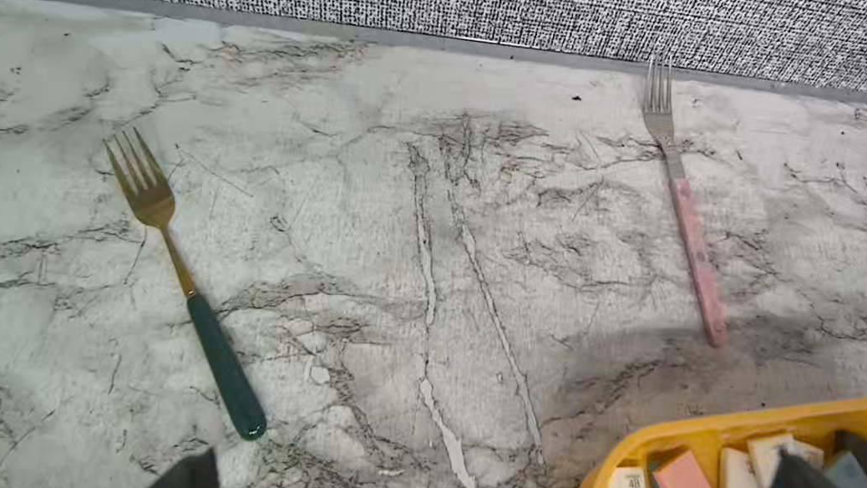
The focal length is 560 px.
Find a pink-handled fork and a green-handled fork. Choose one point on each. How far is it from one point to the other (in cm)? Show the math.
Pink-handled fork: pixel (660, 79), depth ≈ 46.0 cm
Green-handled fork: pixel (142, 180), depth ≈ 34.4 cm
Difference in the image plane ≈ 36.3 cm
Depth difference = 46.0 - 34.4 = 11.6 cm
Total distance = √(difference in the image plane² + depth difference²) = √(36.3² + 11.6²) = 38.1 cm
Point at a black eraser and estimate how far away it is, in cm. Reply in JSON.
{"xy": [849, 441], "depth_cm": 32.6}
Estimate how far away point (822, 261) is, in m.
0.413
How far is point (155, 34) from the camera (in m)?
0.397
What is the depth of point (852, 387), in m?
0.372
